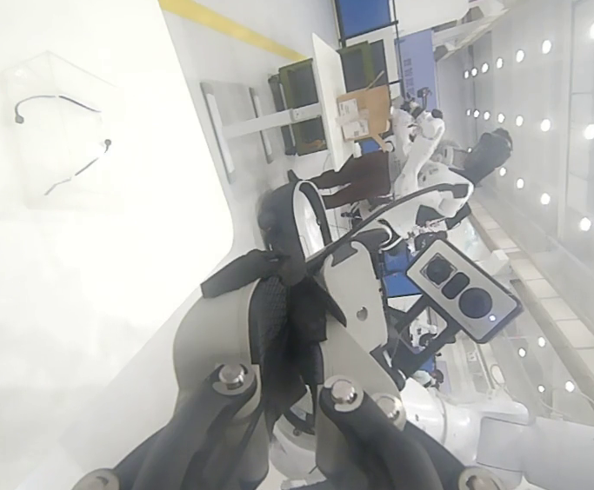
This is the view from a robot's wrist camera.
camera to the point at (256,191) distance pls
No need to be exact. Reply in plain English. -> The point at (256,191) has a depth from the camera of 8 feet.
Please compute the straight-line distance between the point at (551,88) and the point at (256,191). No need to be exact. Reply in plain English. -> In the real scene, the point at (551,88) and the point at (256,191) are separated by 19 feet, point to point.
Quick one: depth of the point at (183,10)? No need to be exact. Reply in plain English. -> The point at (183,10) has a depth from the camera of 6 feet.
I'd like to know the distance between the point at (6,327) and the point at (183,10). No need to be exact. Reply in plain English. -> Straight-line distance, the point at (6,327) to the point at (183,10): 7 feet.
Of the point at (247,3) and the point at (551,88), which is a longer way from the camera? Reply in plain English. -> Out of the point at (247,3) and the point at (551,88), the one further from the camera is the point at (551,88).
